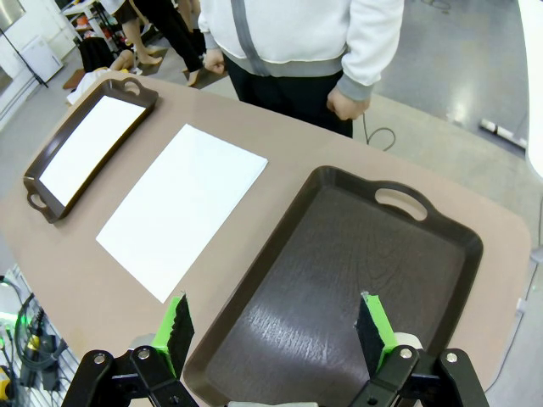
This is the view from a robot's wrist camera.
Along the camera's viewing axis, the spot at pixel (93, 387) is 2.7 inches out.
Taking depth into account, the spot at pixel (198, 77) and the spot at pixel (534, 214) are 93.6 inches apart.
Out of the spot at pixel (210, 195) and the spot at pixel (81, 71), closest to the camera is the spot at pixel (210, 195).
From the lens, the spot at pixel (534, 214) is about 47.3 inches away.
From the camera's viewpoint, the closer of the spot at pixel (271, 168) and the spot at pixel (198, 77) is the spot at pixel (271, 168).
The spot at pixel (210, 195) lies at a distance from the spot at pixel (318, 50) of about 13.8 inches.
